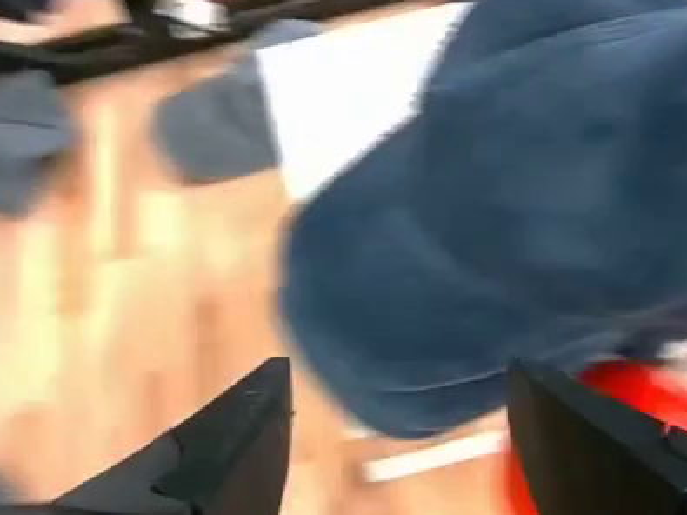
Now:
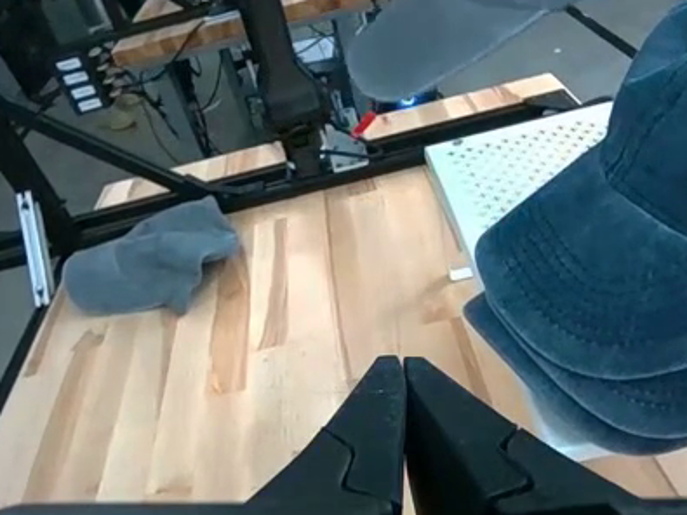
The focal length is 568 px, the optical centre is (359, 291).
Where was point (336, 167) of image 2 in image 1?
[182, 34]
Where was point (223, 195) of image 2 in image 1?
[55, 65]
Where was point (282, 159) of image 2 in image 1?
[124, 16]
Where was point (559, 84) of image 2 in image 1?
out of view
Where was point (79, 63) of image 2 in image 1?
out of view
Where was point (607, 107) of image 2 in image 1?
[461, 9]
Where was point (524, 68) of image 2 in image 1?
out of view
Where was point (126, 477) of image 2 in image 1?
out of view
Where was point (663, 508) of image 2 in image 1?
on the gripper
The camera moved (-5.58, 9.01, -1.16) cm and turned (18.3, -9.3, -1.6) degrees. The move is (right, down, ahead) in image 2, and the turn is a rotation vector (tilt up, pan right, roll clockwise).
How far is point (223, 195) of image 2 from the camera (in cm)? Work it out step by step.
Match in image 1: (55, 65)
Lens distortion: small
Corrected for the turn = (55, 65) rotated by (-18.3, 9.3, 1.6) degrees = (184, 259)
Shift in y = 259 − 195 = 64 px
Pixels from centre = 259 − 291 = -32 px
Depth = (focal length × move down − pixels from centre × move ahead) ÷ shift = (568 × 9.01 − (-32) × (-1.16)) ÷ 64 = (5117.68 − 37.12) ÷ 64 = 5080.56 ÷ 64 = 79.4 cm
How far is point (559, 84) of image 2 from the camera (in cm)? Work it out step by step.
Match in image 1: out of view, so can't triangulate
Depth ≈ 86.6 cm
